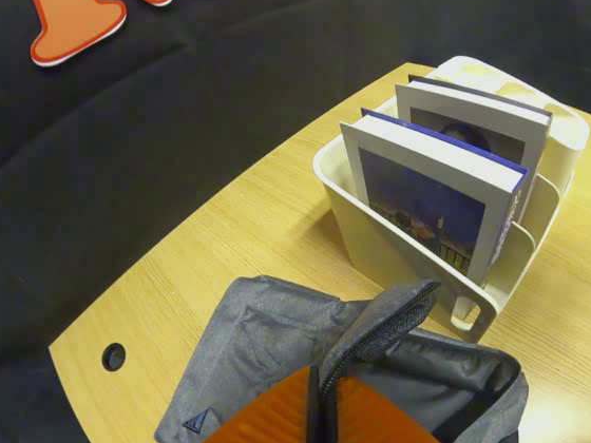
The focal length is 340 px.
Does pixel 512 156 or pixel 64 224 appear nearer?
pixel 512 156

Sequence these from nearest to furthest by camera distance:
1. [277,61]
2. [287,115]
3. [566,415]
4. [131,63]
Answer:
[566,415] < [131,63] < [277,61] < [287,115]

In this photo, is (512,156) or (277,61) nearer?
(512,156)

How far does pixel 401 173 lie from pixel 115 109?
1.254 ft

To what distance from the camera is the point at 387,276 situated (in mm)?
402

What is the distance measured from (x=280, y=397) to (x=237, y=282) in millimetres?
371

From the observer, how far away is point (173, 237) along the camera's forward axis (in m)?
0.62

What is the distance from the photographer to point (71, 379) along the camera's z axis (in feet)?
1.53

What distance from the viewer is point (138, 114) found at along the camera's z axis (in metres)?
0.43

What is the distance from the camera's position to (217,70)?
47.3cm

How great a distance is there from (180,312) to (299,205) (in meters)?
0.29

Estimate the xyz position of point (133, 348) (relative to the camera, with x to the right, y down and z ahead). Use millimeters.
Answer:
(-272, 233, 477)

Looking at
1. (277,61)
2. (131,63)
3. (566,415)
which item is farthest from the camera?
(277,61)

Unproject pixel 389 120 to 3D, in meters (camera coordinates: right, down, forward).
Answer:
(0.083, -0.104, 0.283)

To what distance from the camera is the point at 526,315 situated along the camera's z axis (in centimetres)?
34.3

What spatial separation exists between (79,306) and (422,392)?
24.18 inches

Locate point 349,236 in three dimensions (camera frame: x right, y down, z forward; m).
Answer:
(0.066, 0.021, 0.405)

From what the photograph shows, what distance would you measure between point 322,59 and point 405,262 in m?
0.51

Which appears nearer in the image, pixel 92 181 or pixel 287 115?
pixel 92 181

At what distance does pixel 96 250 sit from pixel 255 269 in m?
0.29

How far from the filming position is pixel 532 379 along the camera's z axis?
28.7cm

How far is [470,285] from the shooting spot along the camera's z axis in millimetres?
262

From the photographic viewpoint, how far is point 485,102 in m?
0.26
